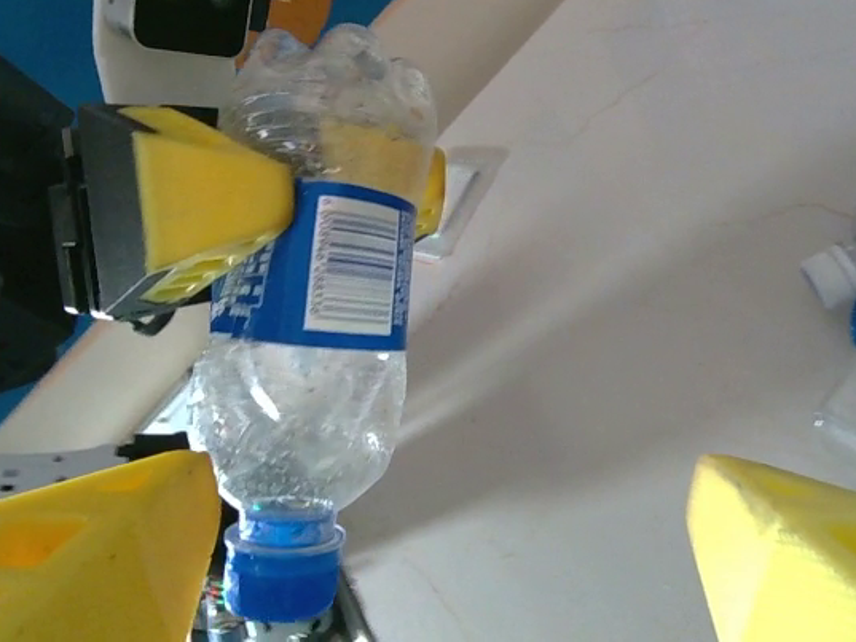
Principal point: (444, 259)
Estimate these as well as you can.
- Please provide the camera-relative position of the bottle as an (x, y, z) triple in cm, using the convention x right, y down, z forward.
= [-3.1, 2.0, 15.5]
